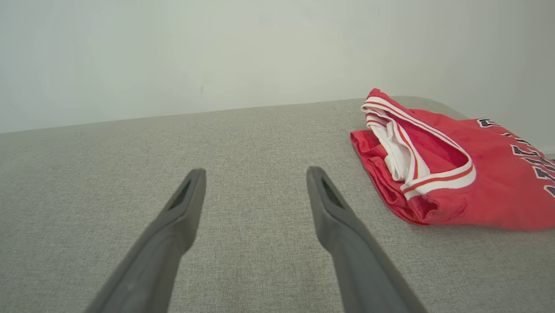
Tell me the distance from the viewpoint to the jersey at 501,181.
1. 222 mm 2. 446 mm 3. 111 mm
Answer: 1. 222 mm
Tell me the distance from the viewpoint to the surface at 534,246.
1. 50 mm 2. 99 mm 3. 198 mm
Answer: 3. 198 mm
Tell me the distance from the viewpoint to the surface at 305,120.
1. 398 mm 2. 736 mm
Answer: 1. 398 mm
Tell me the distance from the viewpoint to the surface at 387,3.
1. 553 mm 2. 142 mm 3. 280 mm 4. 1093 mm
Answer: 1. 553 mm
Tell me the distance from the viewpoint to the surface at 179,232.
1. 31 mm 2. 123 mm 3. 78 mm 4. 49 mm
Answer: 3. 78 mm
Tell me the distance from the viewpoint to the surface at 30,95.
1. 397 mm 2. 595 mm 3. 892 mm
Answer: 2. 595 mm
